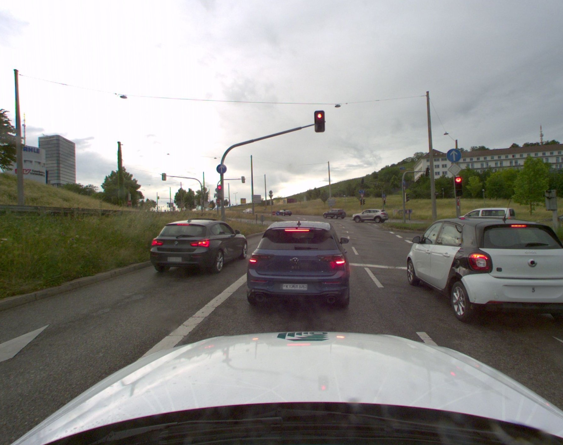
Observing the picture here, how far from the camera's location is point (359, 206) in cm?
7824

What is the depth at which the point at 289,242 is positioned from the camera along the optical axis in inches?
195

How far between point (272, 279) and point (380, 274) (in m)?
4.32

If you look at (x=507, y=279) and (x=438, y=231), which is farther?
(x=438, y=231)

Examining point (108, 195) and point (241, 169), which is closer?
point (241, 169)

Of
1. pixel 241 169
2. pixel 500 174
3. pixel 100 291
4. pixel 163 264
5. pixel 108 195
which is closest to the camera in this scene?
pixel 100 291

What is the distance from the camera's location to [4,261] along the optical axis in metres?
6.15

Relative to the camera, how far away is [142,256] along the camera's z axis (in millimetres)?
9840

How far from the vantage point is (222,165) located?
18329 mm

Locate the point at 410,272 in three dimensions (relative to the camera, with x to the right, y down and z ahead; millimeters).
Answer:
(2992, 1131, 6909)

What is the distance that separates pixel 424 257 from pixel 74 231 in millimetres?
8659

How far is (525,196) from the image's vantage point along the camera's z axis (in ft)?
122

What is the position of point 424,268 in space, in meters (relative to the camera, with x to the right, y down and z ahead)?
(2.85, 0.88, 5.93)

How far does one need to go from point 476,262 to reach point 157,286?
6155mm

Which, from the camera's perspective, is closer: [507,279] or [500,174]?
[507,279]

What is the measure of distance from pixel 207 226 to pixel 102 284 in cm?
261

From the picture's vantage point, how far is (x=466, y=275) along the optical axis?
13.9 feet

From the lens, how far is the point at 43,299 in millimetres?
5962

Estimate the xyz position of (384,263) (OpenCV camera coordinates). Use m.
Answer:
(3.42, 1.32, 9.95)

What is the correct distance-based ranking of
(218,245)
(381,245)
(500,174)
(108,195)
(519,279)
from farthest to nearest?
(500,174) → (108,195) → (381,245) → (218,245) → (519,279)

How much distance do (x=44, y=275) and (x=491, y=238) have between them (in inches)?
322

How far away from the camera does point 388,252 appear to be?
42.4 feet

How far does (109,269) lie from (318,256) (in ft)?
19.7
